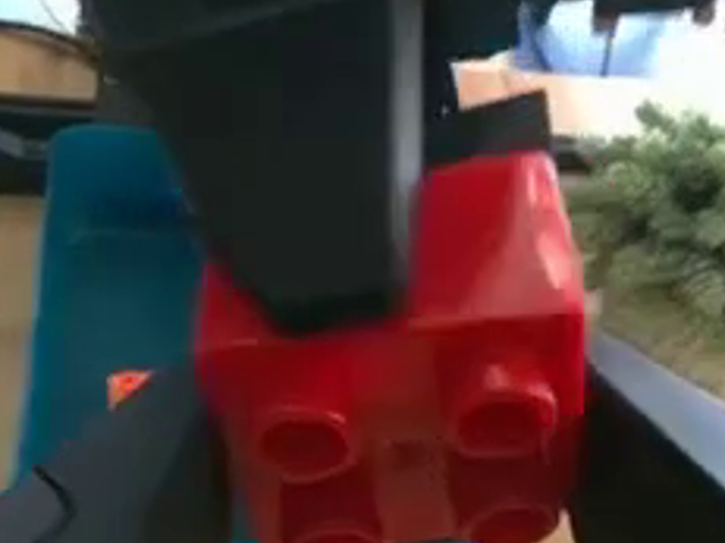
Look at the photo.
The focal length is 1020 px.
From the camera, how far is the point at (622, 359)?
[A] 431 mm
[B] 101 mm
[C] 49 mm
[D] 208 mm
B
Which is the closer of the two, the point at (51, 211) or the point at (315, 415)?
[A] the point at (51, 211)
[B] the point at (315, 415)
B
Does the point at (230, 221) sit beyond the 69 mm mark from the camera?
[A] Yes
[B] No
A
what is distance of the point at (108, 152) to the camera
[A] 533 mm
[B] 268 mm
A
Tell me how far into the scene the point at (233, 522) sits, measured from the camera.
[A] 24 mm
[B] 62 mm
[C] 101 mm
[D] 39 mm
C
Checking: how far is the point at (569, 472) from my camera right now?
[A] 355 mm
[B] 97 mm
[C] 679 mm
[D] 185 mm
B
